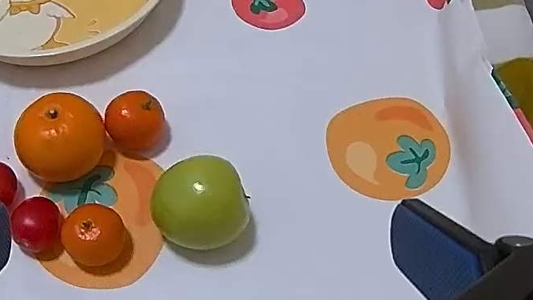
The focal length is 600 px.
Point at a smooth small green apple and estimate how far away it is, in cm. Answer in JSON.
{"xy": [197, 198], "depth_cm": 31.9}
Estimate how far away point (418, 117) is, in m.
0.408
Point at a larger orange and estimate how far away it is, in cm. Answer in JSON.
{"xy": [60, 136], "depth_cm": 35.4}
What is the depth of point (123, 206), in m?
0.366
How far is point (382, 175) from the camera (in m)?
0.377
